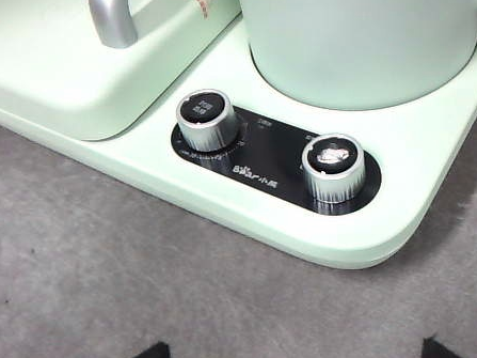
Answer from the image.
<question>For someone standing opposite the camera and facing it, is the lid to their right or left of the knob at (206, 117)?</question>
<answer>right</answer>
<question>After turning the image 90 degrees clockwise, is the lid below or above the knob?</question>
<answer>above</answer>
